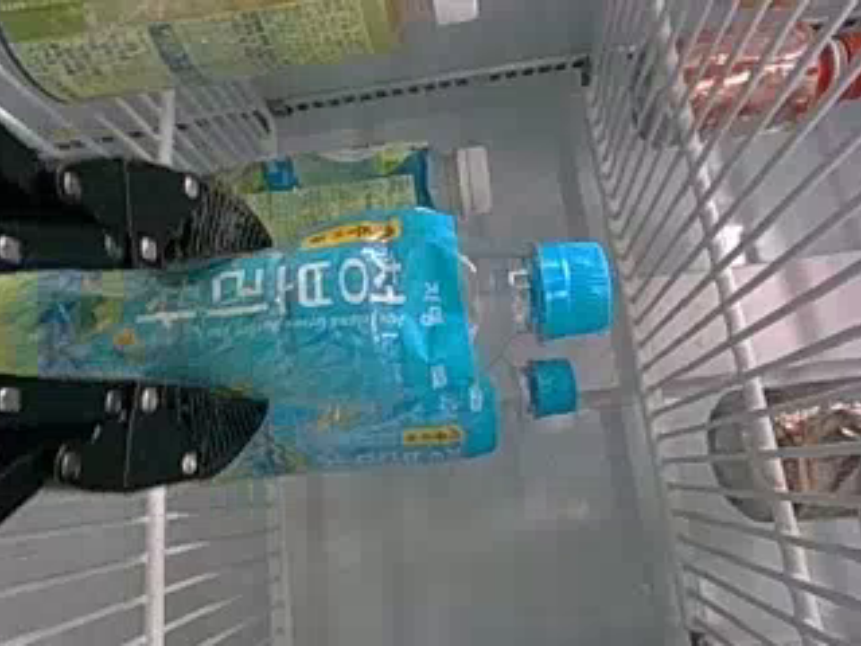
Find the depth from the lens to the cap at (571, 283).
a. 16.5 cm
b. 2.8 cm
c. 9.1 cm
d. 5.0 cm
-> a
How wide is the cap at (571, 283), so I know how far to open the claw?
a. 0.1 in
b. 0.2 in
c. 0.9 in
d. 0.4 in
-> c
